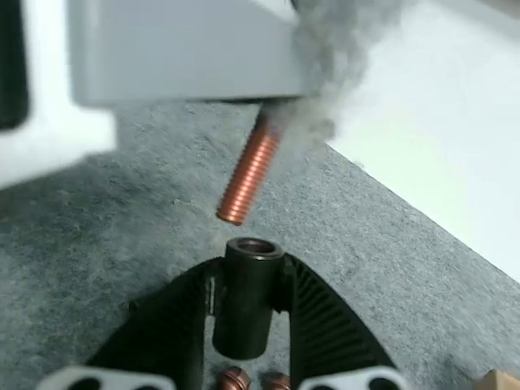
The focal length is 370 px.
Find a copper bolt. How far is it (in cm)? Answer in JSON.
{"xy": [261, 148], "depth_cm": 10.8}
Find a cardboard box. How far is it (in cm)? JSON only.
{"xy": [502, 378], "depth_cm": 22.5}
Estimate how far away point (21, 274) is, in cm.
20.2
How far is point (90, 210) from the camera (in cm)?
25.3
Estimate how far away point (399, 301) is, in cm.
30.4
